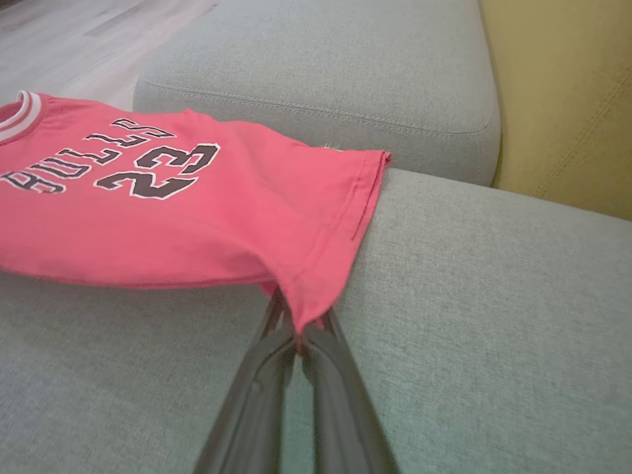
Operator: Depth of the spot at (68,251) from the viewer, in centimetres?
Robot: 17.8 cm
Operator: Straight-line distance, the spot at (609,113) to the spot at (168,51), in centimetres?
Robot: 56.7 cm
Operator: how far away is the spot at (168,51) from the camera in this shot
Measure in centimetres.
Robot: 50.7 cm
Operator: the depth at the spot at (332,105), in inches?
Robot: 17.4 in
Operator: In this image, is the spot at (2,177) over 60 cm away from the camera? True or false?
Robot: false
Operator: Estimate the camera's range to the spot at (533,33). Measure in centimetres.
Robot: 47.8 cm
